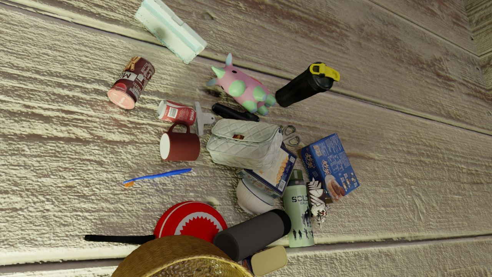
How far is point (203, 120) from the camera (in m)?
0.978
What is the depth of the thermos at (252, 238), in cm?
92.9
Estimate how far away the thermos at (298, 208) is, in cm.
108.1
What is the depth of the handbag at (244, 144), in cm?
96.5
